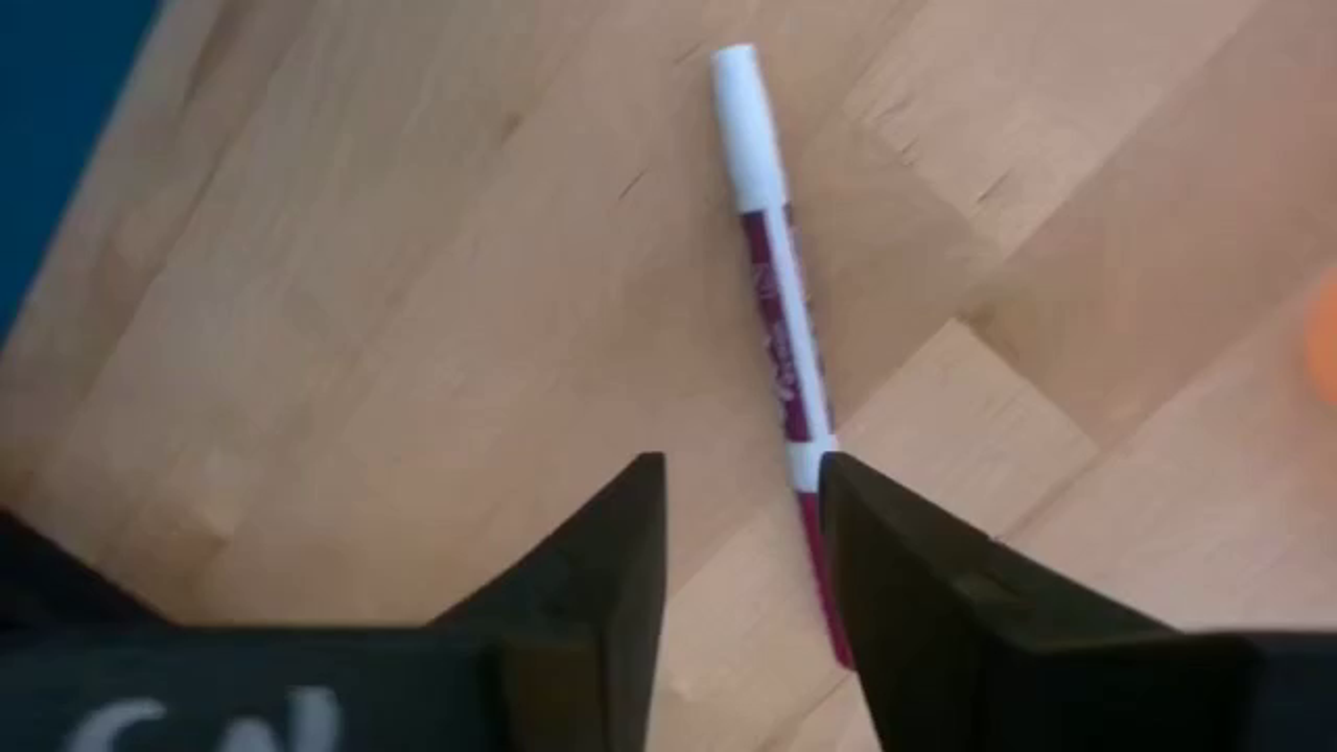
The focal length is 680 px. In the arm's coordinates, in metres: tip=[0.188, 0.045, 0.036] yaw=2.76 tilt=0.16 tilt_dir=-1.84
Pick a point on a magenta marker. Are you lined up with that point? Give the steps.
Magenta marker: pixel (773, 335)
Going straight down, the gripper lands at: (722, 414)
Gap right in the image ≈ 0.010 m
Gap up in the image ≈ 0.020 m
Image right, in the arm's axes = (cos(yaw), sin(yaw)) = (cos(2.76), sin(2.76)) = (-0.928, 0.372)
Image up, in the arm's axes = (-sin(yaw), cos(yaw)) = (-0.372, -0.928)
Move = gap right × image right + gap up × image up = 0.010 × (-0.928, 0.372) + 0.020 × (-0.372, -0.928) = (-0.017, -0.015) m
New position = tip + move = (0.188, 0.045) + (-0.017, -0.015) = (0.171, 0.030) m
Length of the move = √((-0.017)² + (-0.015)²) = 0.023 m
Lined up (within 0.02 m)? 0.023 ≥ 0.02, so no
